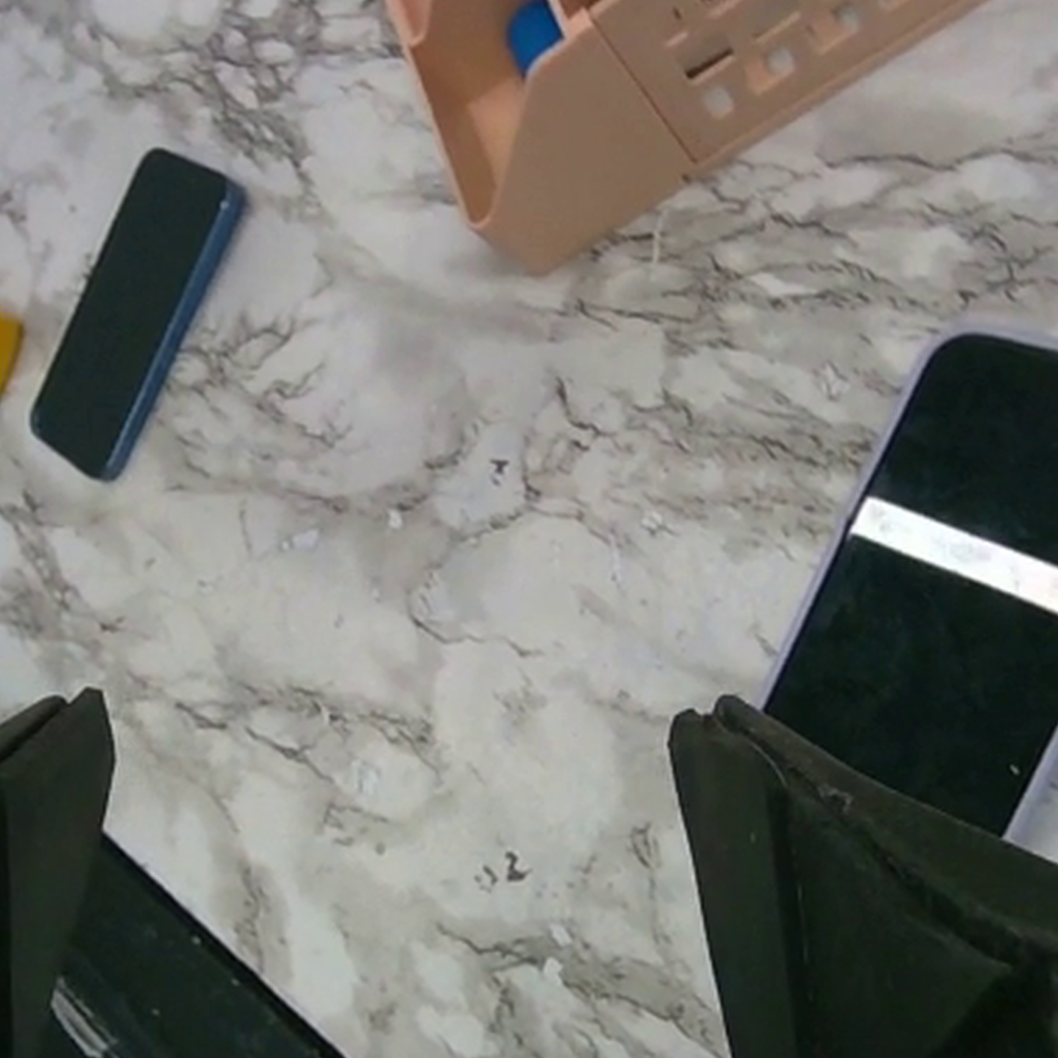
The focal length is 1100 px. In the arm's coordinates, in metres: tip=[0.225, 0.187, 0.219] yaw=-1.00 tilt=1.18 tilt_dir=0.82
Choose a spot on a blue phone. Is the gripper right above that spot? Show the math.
Blue phone: pixel (182, 207)
Where the gripper would land: (797, 779)
Error right in the picture ≈ -0.238 m
Error up in the picture ≈ 0.259 m
Picture right, in the arm's axes = (cos(yaw), sin(yaw)) = (cos(-1.00), sin(-1.00)) = (0.540, -0.841)
Picture up, in the arm's axes = (-sin(yaw), cos(yaw)) = (0.841, 0.540)
Move = error right × picture right + error up × picture up = -0.238 × (0.540, -0.841) + 0.259 × (0.841, 0.540) = (0.089, 0.340) m
Target = tip + move = (0.225, 0.187) + (0.089, 0.340) = (0.314, 0.527) m
Distance to move = √(0.089² + 0.340²) = 0.351 m
Lined up (within 0.02 m)? 0.351 ≥ 0.02, so no
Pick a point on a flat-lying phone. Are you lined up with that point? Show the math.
Flat-lying phone: pixel (1031, 478)
Where the gripper would land: (797, 779)
Error right in the picture ≈ 0.071 m
Error up in the picture ≈ 0.073 m
Picture right, in the arm's axes = (cos(yaw), sin(yaw)) = (cos(-1.00), sin(-1.00)) = (0.540, -0.841)
Picture up, in the arm's axes = (-sin(yaw), cos(yaw)) = (0.841, 0.540)
Move = error right × picture right + error up × picture up = 0.071 × (0.540, -0.841) + 0.073 × (0.841, 0.540) = (0.100, -0.020) m
Target = tip + move = (0.225, 0.187) + (0.100, -0.020) = (0.325, 0.167) m
Distance to move = √(0.100² + (-0.020)²) = 0.102 m
Lined up (within 0.02 m)? 0.102 ≥ 0.02, so no
